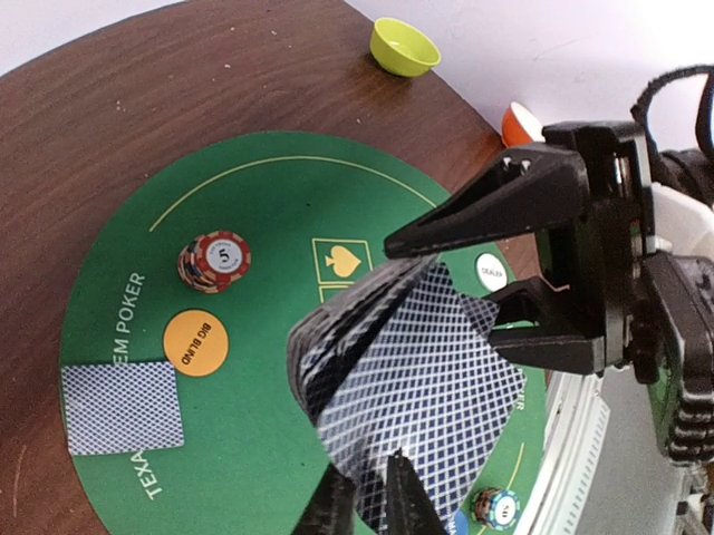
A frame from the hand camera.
- How far is the spot at (424, 430) away from the spot at (465, 349) in inches?
= 1.5
- Check whether the distance from the camera to the fanned deck at (414, 379) exceeds 2 inches.
= yep
- Am I right that the spot at (392, 125) is closer to the camera than the spot at (160, 390), or not?
= nope
- Which of the spot at (253, 181) and the spot at (424, 430) is at the front, depth-wise?
= spot at (424, 430)
- How far is the fanned deck at (414, 379) located from the spot at (160, 390) in inches?
= 8.0
- checking depth order, the spot at (581, 56) or the spot at (465, 349) nearer the camera?
= spot at (465, 349)
